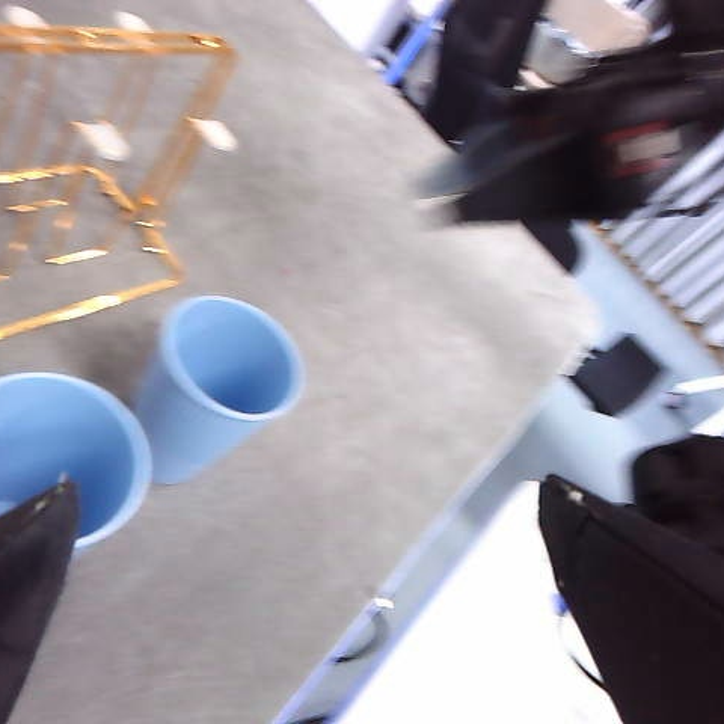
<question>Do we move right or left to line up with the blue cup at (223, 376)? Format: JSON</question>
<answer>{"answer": "left"}</answer>
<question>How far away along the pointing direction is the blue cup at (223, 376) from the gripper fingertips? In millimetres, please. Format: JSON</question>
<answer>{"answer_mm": 291}</answer>
